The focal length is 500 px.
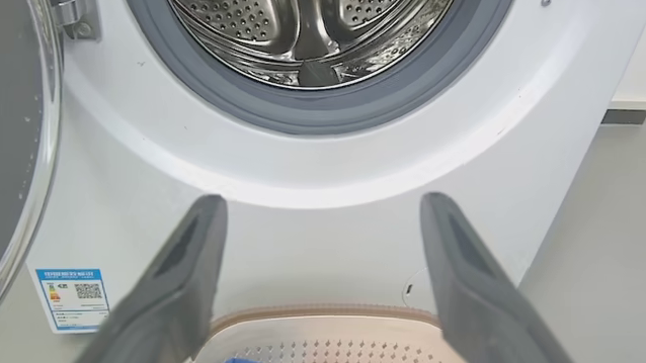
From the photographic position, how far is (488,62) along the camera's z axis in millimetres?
482

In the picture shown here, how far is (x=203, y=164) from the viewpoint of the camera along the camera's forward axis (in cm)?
51.0

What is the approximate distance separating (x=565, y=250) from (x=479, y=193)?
1.405 ft

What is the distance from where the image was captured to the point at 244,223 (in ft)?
1.772

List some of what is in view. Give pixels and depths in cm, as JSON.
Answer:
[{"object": "door", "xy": [1, 132], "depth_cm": 30.1}, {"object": "basket", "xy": [355, 345], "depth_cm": 56.1}]

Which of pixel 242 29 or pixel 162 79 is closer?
pixel 162 79

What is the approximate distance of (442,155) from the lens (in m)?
0.533

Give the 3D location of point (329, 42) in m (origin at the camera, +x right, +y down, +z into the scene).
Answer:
(0.011, -0.238, 0.851)

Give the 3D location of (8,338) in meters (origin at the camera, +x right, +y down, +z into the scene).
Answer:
(-0.411, 0.205, 0.647)

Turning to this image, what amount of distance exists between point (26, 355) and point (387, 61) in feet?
1.880

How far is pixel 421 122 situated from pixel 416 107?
0.056 feet

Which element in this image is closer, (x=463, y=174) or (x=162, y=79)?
(x=162, y=79)

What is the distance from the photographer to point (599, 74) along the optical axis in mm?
480

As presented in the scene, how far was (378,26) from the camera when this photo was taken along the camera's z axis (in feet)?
2.597

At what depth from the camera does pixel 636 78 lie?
1200 millimetres

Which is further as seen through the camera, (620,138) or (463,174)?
(620,138)

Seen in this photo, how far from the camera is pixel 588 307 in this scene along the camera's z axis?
0.773m

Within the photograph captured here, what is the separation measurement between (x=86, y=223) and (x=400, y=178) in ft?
1.096
